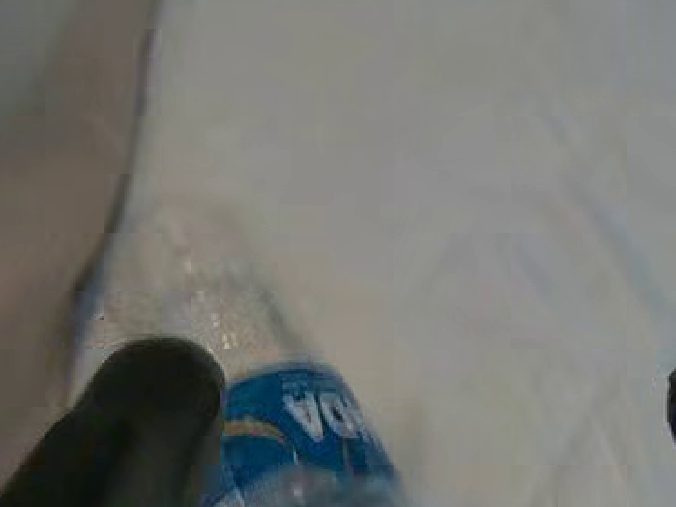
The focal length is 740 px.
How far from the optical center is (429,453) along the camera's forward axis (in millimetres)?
251

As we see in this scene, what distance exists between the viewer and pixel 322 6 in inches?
21.66

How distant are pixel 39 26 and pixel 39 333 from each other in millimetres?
161

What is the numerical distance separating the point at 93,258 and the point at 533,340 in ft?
0.610

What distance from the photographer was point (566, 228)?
32.6cm

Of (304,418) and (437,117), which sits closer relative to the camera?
(304,418)

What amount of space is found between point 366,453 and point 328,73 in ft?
1.023

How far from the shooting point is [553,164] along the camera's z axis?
363 mm

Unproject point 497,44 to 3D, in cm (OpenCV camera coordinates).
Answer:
(9.9, -12.8, 46.7)

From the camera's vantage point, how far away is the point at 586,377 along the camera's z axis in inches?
10.35

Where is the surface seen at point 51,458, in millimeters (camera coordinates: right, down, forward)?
(-27, 20, 72)

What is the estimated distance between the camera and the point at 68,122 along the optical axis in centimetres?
35.2

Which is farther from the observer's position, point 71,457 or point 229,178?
point 229,178

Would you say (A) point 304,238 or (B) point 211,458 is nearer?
(B) point 211,458

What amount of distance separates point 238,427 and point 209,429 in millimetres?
119

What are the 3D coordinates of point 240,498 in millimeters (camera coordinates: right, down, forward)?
(-26, 67, 201)

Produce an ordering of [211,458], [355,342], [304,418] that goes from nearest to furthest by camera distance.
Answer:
[211,458] → [304,418] → [355,342]

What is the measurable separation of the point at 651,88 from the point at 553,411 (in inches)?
8.90

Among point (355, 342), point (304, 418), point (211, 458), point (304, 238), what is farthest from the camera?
point (304, 238)

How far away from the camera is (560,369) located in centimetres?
26.7

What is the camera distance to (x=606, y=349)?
27.1cm

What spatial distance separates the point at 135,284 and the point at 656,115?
0.272m

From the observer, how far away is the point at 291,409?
8.49 inches
